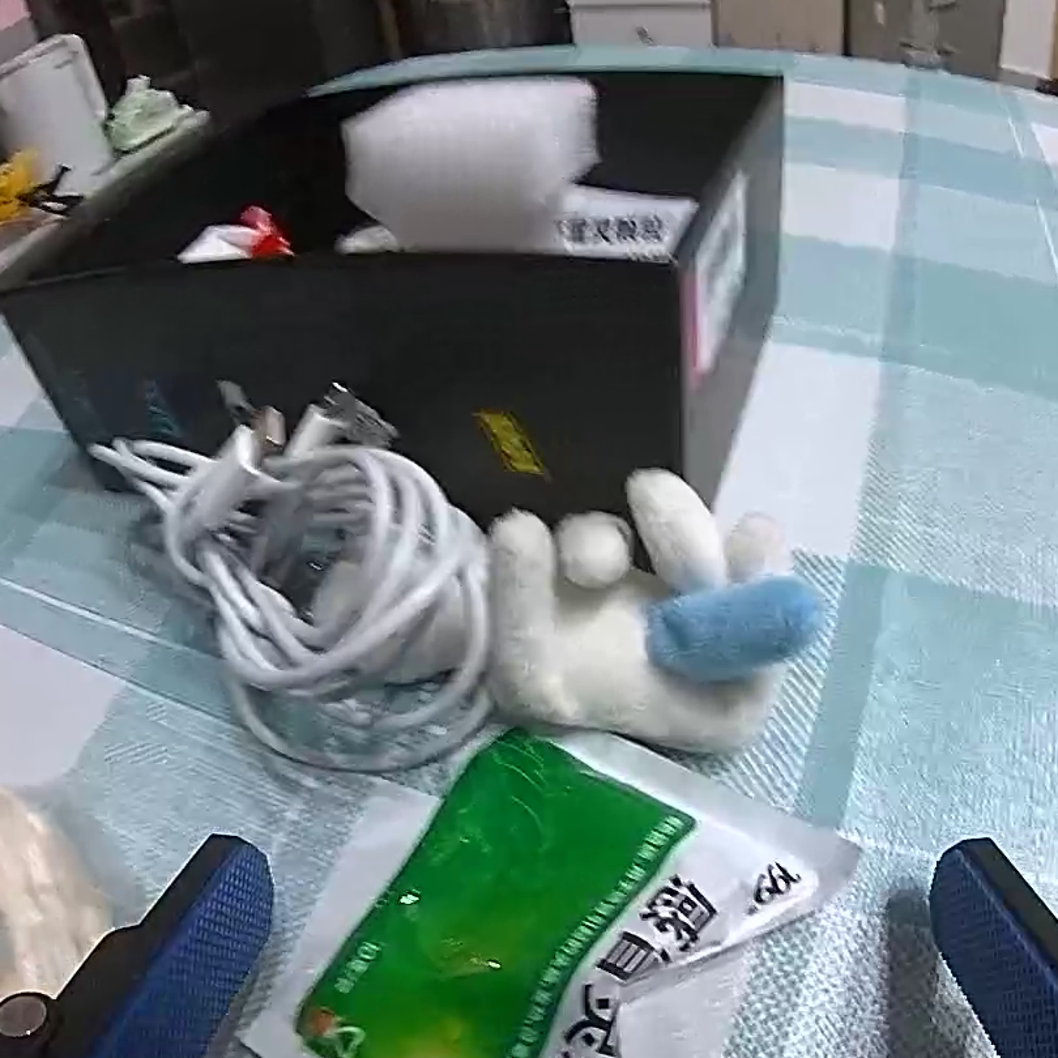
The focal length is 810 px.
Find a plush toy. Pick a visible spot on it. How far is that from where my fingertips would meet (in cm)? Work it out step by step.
Where the fingertips would meet: pixel (611, 845), depth ≈ 12.9 cm
Plush toy: pixel (677, 658), depth ≈ 12.4 cm
Ahead = object depth - fingertip depth = 12.4 - 12.9 = -0.5 cm
Right of the fingertips ≈ 1.0 cm
Down from the fingertips ≈ -3.1 cm
Straight-line distance = √(ahead² + right² + down²) = √((-0.5)² + 1.0² + (-3.1)²) = 3.3 cm
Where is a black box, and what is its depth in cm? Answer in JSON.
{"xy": [532, 382], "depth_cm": 12.6}
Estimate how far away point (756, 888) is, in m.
0.11
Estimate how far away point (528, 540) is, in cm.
12.0
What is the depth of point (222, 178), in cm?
20.5
